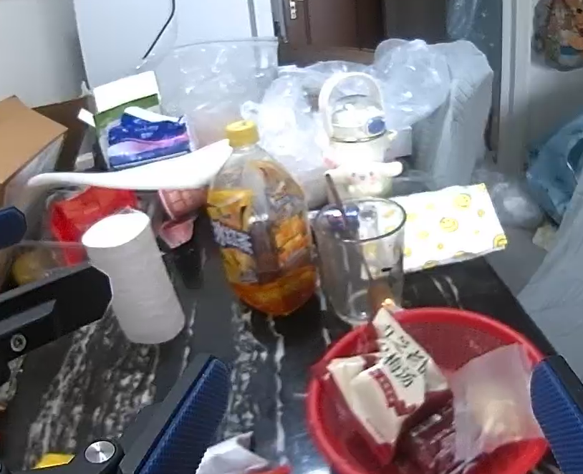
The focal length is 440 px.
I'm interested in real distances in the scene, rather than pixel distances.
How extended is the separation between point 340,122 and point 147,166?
0.305m

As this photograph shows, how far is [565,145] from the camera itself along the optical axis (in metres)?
1.349

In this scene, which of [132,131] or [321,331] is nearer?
[321,331]

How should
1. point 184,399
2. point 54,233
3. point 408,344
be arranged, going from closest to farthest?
point 184,399 < point 408,344 < point 54,233

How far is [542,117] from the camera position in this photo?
1.788 meters

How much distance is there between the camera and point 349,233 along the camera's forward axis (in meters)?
0.437

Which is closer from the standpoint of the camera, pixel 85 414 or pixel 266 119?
pixel 85 414

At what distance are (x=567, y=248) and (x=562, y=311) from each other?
0.098 metres

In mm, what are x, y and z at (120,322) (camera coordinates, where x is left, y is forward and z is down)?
(193, 461, 93)

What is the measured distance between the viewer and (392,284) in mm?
407

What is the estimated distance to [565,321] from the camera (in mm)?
552

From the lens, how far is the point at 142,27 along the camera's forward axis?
957 mm

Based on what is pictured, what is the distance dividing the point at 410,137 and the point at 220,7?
0.600 metres

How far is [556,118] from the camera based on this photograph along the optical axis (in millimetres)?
1767

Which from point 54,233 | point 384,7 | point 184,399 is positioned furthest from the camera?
point 384,7

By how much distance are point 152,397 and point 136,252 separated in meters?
0.140

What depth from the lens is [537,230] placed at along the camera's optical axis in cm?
161.2

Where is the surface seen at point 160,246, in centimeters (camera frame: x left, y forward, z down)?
(19.6, 64.0, 1.4)

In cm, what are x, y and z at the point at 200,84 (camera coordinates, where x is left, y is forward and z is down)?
(16.2, 70.7, -25.3)

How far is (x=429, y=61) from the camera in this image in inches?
26.80

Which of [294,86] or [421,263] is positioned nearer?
[421,263]

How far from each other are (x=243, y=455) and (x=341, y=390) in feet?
0.298

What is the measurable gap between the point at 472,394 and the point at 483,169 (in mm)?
1901
